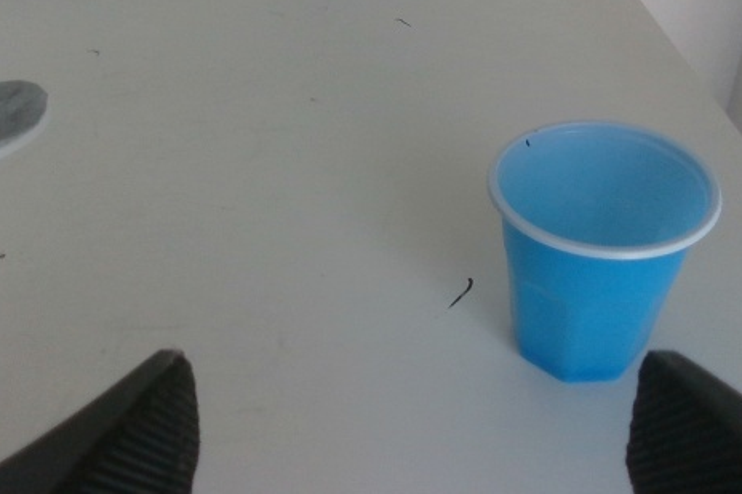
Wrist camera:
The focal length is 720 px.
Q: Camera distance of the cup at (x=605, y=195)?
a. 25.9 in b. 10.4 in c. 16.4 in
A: b
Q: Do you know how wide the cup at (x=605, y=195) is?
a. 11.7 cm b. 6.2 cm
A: b
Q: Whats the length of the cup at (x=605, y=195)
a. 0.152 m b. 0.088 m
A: b
